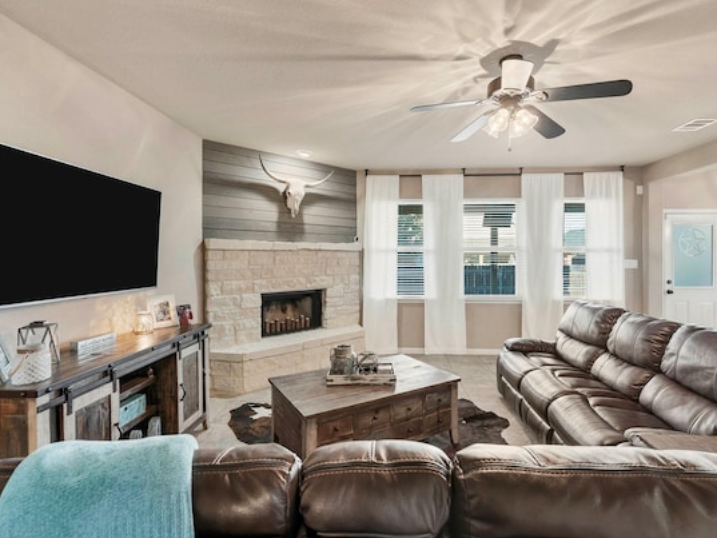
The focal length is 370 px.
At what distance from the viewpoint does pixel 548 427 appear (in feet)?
7.78

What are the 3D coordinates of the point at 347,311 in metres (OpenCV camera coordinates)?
(-0.14, 0.58, 4.98)

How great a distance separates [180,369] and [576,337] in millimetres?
3347

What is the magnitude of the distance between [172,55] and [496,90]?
6.40 ft

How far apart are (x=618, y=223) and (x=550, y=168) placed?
1.15 m

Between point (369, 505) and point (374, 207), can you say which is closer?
point (369, 505)

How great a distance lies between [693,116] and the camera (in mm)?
3124

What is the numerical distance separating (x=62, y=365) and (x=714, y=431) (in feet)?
10.9

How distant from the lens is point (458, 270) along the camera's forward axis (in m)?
5.07

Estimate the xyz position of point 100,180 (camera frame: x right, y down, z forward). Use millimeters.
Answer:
(-1623, -554, 2371)

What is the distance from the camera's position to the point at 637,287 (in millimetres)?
4941

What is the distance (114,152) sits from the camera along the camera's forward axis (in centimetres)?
269

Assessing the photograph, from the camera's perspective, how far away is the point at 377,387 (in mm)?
2431

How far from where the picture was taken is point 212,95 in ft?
9.17

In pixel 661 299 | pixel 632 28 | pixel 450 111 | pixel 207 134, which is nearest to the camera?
pixel 632 28

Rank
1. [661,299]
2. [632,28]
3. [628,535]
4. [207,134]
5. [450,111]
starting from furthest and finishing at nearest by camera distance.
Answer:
[661,299], [207,134], [450,111], [632,28], [628,535]

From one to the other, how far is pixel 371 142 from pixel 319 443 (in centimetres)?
296

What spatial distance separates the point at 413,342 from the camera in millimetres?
5205

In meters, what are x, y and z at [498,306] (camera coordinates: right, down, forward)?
(1.98, 0.53, 5.12)

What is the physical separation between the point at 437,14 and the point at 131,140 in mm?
2369

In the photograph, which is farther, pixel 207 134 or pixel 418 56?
pixel 207 134

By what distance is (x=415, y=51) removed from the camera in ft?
7.13

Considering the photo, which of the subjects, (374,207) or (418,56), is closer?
(418,56)
